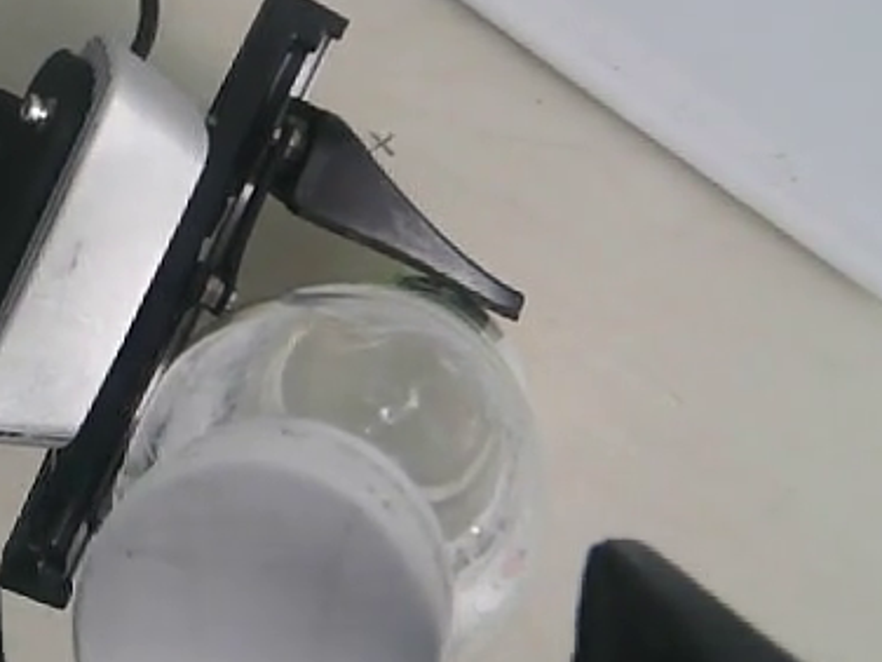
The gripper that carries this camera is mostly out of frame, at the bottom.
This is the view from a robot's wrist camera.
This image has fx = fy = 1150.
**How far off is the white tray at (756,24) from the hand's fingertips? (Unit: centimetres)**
26.5 cm

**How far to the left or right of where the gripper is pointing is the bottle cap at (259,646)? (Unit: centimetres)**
Left by 0.4 cm

